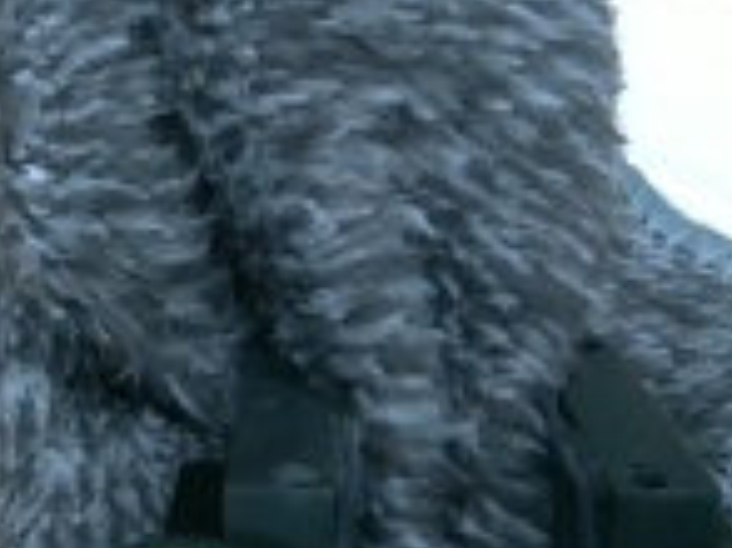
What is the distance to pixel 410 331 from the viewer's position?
0.300 ft

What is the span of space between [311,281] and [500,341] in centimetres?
1.7

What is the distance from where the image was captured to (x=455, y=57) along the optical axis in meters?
0.096

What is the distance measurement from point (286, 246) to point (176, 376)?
0.018 metres

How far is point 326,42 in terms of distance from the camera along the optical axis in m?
0.094

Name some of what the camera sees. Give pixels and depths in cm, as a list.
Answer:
- grey fuzzy cloth (370, 236): 9.2 cm

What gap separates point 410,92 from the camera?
9.5 centimetres

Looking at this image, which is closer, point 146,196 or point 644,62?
point 146,196

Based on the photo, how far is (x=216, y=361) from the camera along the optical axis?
0.100 meters

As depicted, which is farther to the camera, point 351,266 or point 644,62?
point 644,62

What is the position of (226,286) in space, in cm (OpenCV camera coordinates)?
(-1.3, 0.1, 9.9)

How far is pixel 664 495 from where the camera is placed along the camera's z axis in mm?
76

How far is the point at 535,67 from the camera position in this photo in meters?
0.098

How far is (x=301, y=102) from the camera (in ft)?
0.306

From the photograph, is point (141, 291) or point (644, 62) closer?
point (141, 291)

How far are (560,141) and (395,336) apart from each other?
0.93 inches

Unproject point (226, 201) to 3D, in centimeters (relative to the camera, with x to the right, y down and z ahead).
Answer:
(-1.2, -0.6, 9.5)
